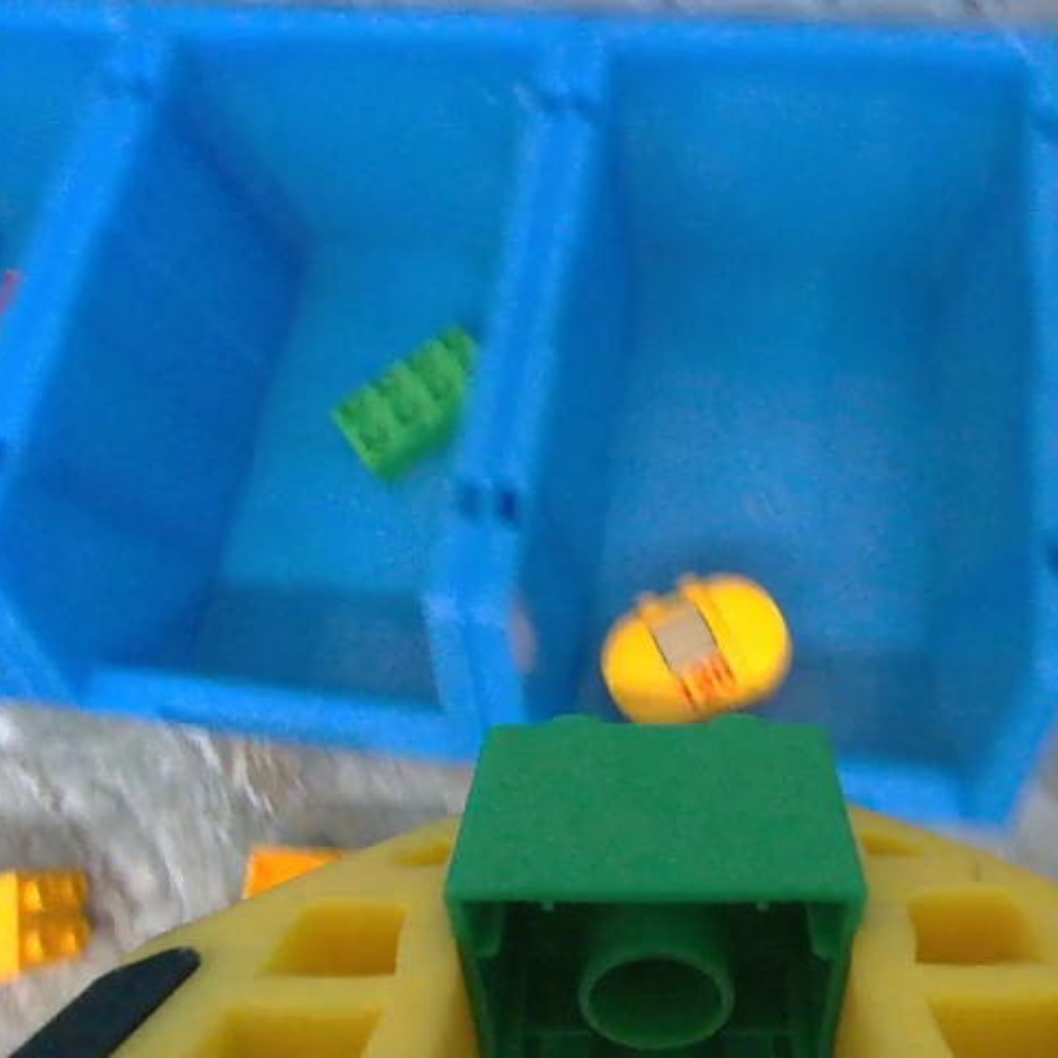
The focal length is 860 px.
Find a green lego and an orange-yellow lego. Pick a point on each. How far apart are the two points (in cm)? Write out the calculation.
Green lego: at (657, 887), depth ≈ 6.1 cm
Orange-yellow lego: at (7, 924), depth ≈ 28.2 cm
Difference across the image ≈ 23.6 cm
Depth difference = 28.2 - 6.1 = 22.1 cm
Distance = √(difference across the image² + depth difference²) = √(23.6² + 22.1²) = 32.3 cm
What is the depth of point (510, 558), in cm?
22.4
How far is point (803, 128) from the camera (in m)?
0.294
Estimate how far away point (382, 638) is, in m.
0.333
